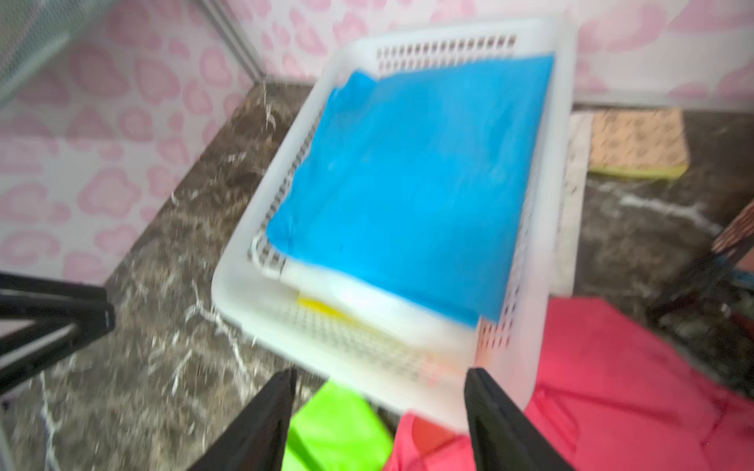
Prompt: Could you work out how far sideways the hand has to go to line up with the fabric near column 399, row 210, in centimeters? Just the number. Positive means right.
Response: 2.0

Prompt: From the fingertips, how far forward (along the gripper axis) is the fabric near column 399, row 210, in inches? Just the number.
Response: 5.7

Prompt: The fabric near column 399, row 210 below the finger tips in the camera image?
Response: no

